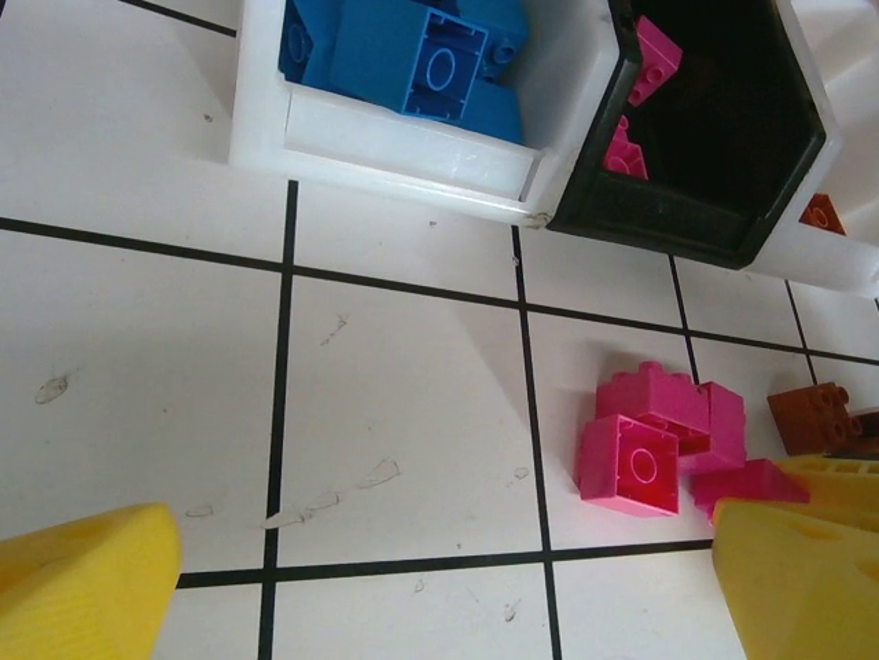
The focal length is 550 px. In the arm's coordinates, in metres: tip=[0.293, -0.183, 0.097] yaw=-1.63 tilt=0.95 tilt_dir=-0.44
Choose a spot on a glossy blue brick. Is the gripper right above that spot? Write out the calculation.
Glossy blue brick: pixel (407, 58)
Where the gripper would land: (311, 543)
Error right in the picture ~ 0.000 m
Error up in the picture ~ 0.137 m
Picture right, in the arm's axes = (cos(yaw), sin(yaw)) = (cos(-1.63), sin(-1.63)) = (-0.059, -0.998)
Picture up, in the arm's axes = (-sin(yaw), cos(yaw)) = (0.998, -0.059)
Move = error right * picture right + error up * picture up = 0.000 * (-0.059, -0.998) + 0.137 * (0.998, -0.059) = (0.137, -0.008) m
New position = tip + move = (0.293, -0.183) + (0.137, -0.008) = (0.430, -0.191) m
Distance to move = sqrt(0.137**2 + (-0.008)**2) = 0.137 m
Lined up (within 0.02 m)? 0.137 >= 0.02, so no
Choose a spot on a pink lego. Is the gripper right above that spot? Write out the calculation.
Pink lego: pixel (626, 464)
Where the gripper would land: (311, 543)
Error right in the picture ~ 0.111 m
Error up in the picture ~ 0.029 m
Picture right, in the arm's axes = (cos(yaw), sin(yaw)) = (cos(-1.63), sin(-1.63)) = (-0.059, -0.998)
Picture up, in the arm's axes = (-sin(yaw), cos(yaw)) = (0.998, -0.059)
Move = error right * picture right + error up * picture up = 0.111 * (-0.059, -0.998) + 0.029 * (0.998, -0.059) = (0.022, -0.112) m
New position = tip + move = (0.293, -0.183) + (0.022, -0.112) = (0.315, -0.295) m
Distance to move = sqrt(0.022**2 + (-0.112)**2) = 0.114 m
Lined up (within 0.02 m)? 0.114 >= 0.02, so no
